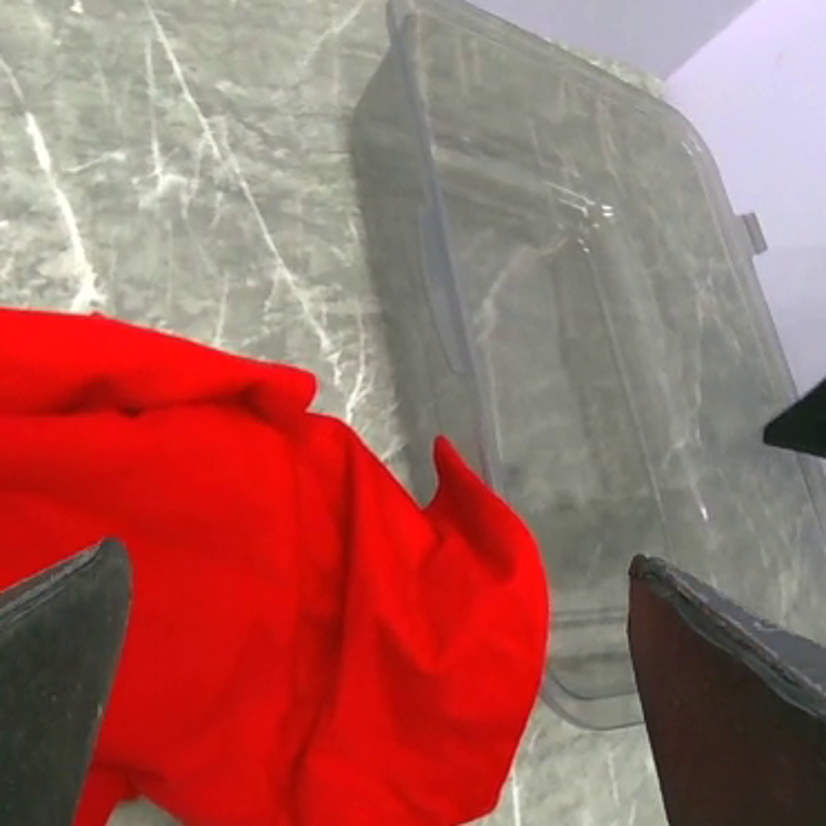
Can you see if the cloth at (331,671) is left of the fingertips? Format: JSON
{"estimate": true}
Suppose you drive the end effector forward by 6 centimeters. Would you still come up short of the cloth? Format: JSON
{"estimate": true}
